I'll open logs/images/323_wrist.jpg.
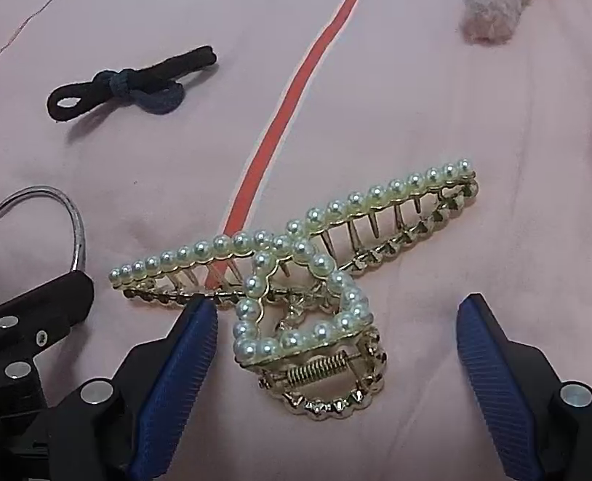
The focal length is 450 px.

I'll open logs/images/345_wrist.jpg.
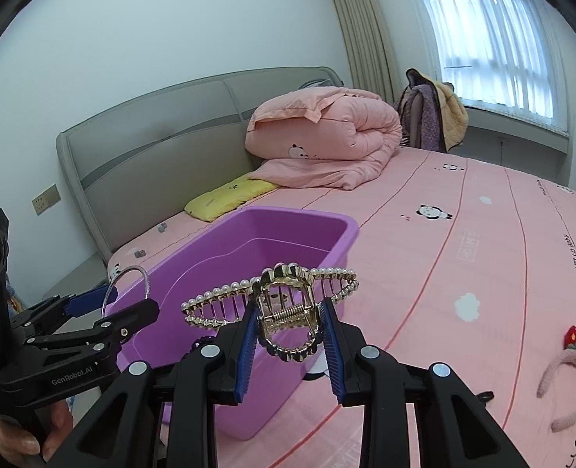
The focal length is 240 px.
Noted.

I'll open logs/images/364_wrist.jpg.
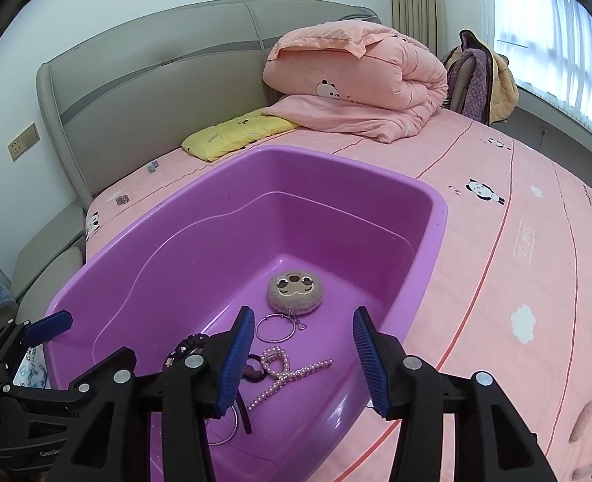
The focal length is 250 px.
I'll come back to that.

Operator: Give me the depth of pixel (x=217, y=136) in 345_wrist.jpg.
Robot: About 1117 mm.
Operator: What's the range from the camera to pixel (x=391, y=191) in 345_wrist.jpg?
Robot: 883 mm from the camera.
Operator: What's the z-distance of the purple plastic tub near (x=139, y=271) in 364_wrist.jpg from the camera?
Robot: Maybe 236 mm.
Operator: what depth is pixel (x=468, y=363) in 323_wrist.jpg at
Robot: 105 mm or so.
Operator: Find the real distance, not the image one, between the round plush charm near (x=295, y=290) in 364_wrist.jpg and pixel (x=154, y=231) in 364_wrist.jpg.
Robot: About 191 mm apart.
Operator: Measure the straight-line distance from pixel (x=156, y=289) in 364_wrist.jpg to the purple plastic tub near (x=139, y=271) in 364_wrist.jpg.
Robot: Estimated: 33 mm.
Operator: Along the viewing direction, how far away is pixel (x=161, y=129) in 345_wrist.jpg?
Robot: Its depth is about 948 mm.
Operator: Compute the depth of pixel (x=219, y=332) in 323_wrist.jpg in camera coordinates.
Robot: Somewhere near 129 mm.
